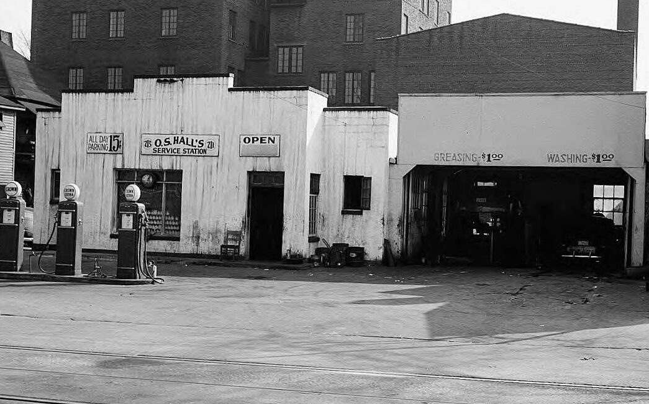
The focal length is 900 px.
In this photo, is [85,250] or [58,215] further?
[85,250]

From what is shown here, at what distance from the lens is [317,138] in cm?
2864

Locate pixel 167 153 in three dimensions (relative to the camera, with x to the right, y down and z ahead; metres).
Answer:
(-5.01, -1.54, 28.73)

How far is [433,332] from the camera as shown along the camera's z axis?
14311 mm

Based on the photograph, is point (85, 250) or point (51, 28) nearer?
point (85, 250)

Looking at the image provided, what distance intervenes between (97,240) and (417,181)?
10.9 metres

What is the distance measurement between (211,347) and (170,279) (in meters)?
10.6

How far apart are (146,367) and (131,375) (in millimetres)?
574

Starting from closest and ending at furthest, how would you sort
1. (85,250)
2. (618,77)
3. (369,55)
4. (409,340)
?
(409,340) < (85,250) < (618,77) < (369,55)

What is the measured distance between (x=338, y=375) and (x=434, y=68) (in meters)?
39.8

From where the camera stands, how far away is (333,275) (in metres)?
25.1

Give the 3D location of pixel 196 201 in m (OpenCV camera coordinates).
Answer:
(-4.04, -0.03, 28.48)

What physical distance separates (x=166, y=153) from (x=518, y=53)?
78.7 feet

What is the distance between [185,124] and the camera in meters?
28.6

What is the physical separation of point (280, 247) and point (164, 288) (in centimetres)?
862

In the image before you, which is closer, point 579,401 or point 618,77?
point 579,401

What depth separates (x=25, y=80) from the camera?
54644 millimetres

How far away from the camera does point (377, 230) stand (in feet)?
93.9

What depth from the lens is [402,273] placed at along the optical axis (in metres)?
25.9

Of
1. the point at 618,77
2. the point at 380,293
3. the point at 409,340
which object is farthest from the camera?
the point at 618,77

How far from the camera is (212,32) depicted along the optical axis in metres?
59.3

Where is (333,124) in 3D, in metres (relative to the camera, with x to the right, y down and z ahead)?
(0.28, -2.49, 29.10)

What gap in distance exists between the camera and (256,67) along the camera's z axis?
6175 centimetres
